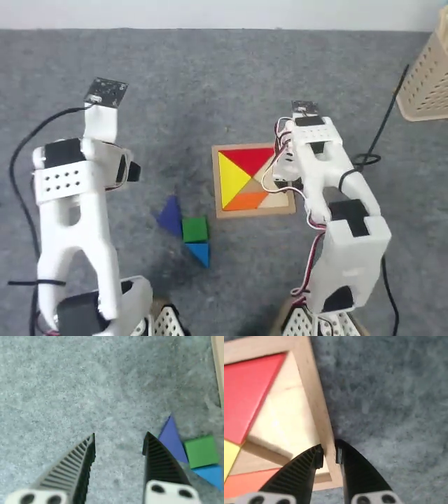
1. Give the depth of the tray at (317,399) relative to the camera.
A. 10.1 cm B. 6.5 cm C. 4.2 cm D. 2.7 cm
A
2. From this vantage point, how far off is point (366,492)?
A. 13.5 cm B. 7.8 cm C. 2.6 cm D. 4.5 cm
B
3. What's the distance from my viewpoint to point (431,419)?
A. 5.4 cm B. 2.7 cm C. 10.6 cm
C
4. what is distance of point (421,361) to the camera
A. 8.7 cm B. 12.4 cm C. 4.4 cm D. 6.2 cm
A
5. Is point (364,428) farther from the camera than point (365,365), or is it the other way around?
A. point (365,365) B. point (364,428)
B
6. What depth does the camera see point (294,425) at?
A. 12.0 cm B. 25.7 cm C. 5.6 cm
A
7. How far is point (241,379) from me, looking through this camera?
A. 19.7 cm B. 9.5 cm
B
